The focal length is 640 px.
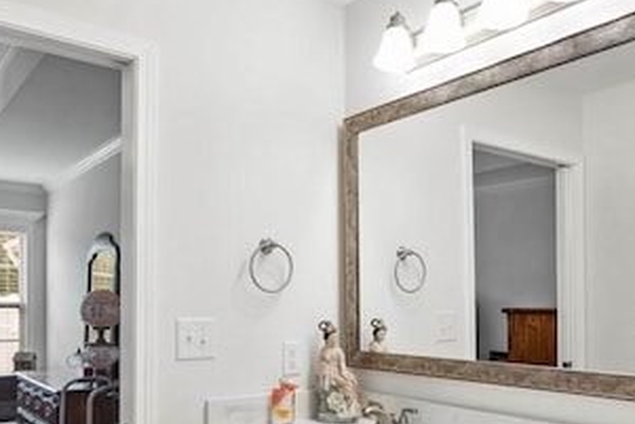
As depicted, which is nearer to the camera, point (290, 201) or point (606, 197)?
point (606, 197)

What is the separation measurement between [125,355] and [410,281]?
94 centimetres

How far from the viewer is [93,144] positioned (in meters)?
4.84

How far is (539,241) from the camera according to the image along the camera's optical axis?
1765mm

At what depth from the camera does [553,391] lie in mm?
1629

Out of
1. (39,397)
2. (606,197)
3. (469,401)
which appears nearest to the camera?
(606,197)

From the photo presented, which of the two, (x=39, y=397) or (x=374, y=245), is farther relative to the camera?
(x=39, y=397)

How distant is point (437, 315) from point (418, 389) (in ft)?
0.84

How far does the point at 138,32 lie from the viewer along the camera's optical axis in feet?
6.71

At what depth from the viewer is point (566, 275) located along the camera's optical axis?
1.67m

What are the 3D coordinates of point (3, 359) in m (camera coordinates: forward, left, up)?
(6.05, 2.91, -1.40)

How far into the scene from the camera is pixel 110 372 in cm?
410

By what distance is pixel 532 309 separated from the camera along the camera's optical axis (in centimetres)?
176

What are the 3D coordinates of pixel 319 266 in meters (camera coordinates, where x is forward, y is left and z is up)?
(2.32, -0.01, -0.20)

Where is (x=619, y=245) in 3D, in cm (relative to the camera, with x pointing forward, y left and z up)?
(155, -75, -9)

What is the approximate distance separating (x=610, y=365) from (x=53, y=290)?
556 centimetres

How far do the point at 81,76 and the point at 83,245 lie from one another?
234 cm

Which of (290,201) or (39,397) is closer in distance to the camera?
(290,201)

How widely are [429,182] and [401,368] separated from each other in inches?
24.7

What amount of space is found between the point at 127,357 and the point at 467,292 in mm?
1057

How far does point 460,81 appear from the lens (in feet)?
6.62

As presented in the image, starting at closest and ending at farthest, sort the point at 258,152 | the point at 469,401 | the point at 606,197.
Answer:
the point at 606,197, the point at 469,401, the point at 258,152

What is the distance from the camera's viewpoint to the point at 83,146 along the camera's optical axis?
488cm
